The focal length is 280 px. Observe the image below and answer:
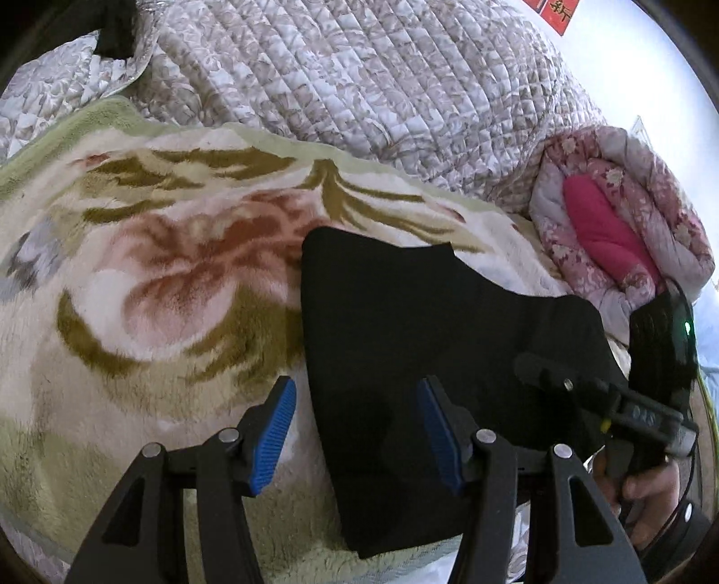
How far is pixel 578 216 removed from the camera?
1.372ft

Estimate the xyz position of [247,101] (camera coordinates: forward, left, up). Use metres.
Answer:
(0.315, 0.167, 0.322)

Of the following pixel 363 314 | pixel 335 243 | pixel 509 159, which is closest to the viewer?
pixel 363 314

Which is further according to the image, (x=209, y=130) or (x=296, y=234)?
(x=209, y=130)

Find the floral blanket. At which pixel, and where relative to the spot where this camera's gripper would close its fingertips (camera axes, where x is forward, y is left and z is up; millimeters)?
(157, 292), offset (16, 129, 45)

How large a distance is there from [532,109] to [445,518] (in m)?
0.662

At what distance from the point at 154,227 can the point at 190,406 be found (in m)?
0.152

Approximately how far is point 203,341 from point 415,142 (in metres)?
0.455

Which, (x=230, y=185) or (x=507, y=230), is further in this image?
(x=507, y=230)

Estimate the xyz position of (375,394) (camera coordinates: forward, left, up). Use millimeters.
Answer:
(134, -10, -43)

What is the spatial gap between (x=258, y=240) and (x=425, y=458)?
0.589 feet

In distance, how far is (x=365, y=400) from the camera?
0.428ft

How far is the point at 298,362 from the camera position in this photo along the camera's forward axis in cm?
14.7

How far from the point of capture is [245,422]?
0.272ft

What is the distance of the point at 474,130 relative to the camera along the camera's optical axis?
40.7 centimetres

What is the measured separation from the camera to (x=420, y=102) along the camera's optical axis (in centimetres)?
36.7

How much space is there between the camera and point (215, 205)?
0.721 ft

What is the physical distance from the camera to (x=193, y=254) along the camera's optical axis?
0.179 m
